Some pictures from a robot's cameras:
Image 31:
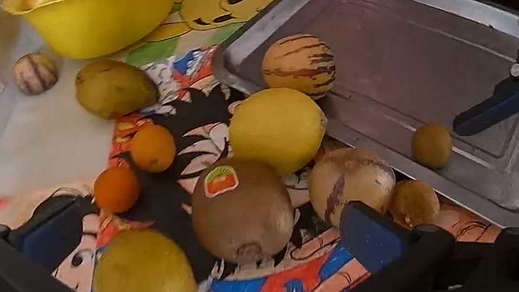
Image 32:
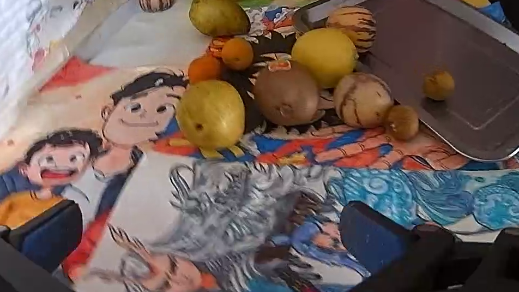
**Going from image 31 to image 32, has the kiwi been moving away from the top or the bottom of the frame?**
the bottom

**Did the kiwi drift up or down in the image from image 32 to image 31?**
down

